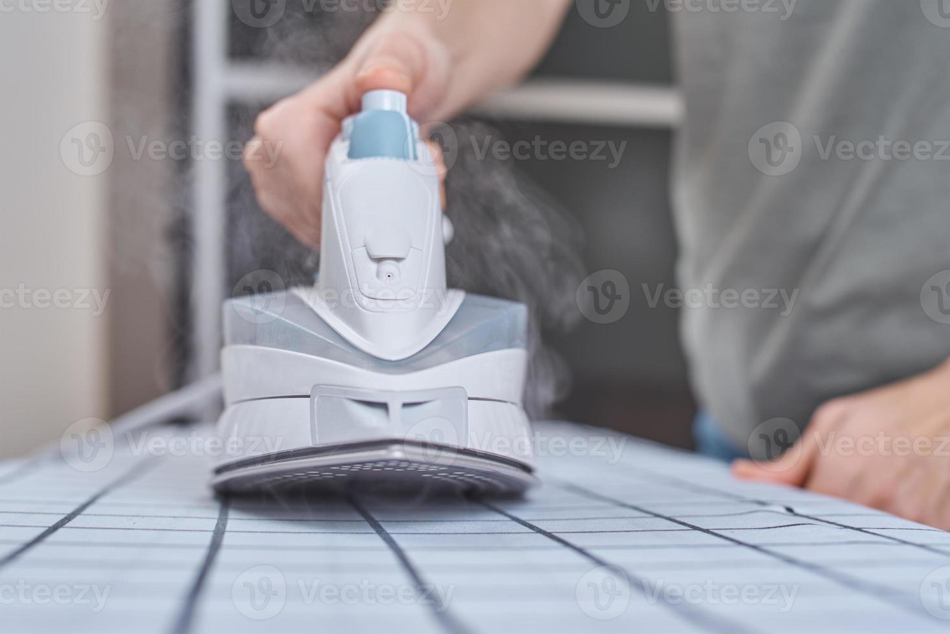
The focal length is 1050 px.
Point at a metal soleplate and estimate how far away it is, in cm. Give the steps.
Location: (379, 471)
Endpoints: (217, 471), (536, 477)
Size in the image = √((536 − 217)² + (477 − 471)²) = 319 px
Real size ≈ 12.0 cm
Distance = focal length × real size / size in the image = 1050 × 12.0 / 319 = 39.5 cm
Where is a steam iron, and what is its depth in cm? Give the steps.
Location: (377, 343)
Endpoints: (371, 489), (389, 93)
Size in the image = √((389 − 371)² + (489 − 93)²) = 396 px
Real size ≈ 15.0 cm
Distance = focal length × real size / size in the image = 1050 × 15.0 / 396 = 39.8 cm
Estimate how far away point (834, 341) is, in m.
0.579
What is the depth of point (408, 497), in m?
0.436
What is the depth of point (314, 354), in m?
0.388
